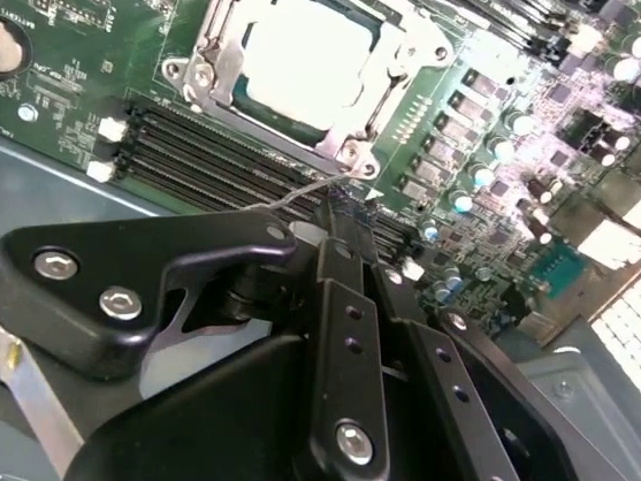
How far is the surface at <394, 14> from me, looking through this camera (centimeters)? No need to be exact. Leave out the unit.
18
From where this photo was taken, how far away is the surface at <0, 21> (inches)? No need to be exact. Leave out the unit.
7
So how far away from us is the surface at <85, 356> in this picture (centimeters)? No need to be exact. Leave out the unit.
7
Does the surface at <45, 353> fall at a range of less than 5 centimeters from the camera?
no
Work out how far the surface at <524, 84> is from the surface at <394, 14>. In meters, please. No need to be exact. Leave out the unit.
0.06
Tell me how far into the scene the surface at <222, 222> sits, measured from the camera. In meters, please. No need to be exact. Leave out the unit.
0.10
